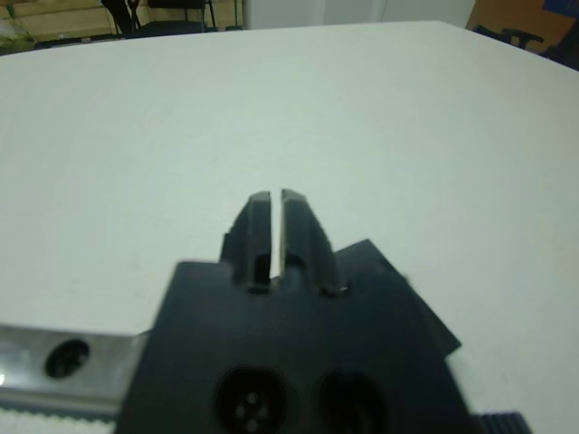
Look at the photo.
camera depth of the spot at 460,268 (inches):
5.6
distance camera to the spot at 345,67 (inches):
13.8
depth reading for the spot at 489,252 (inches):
5.9
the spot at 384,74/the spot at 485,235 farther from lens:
spot at 384,74
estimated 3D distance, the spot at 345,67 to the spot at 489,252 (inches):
11.7
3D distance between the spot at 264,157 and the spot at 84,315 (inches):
5.8
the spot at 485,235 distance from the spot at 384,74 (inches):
10.3
